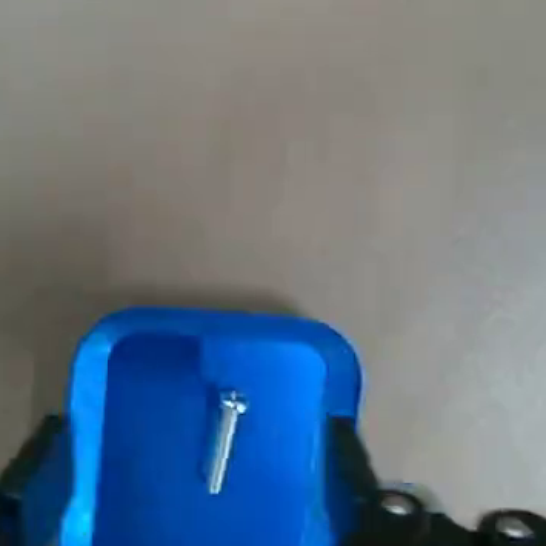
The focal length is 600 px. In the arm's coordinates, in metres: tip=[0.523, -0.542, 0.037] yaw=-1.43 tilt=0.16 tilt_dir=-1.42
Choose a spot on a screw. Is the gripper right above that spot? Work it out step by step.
Screw: pixel (233, 402)
Where the gripper would land: (193, 400)
Offset right in the picture ≈ 0.012 m
Offset up in the picture ≈ 0.000 m
Picture right, in the arm's axes = (cos(yaw), sin(yaw)) = (cos(-1.43), sin(-1.43)) = (0.140, -0.990)
Picture up, in the arm's axes = (-sin(yaw), cos(yaw)) = (0.990, 0.140)
Move = offset right * picture right + offset up * picture up = 0.012 * (0.140, -0.990) + 0.000 * (0.990, 0.140) = (0.002, -0.012) m
Target = tip + move = (0.523, -0.542) + (0.002, -0.012) = (0.525, -0.554) m
Distance to move = sqrt(0.002^2 + (-0.012)^2) = 0.012 m
Lined up (within 0.02 m)? 0.012 < 0.02, so yes
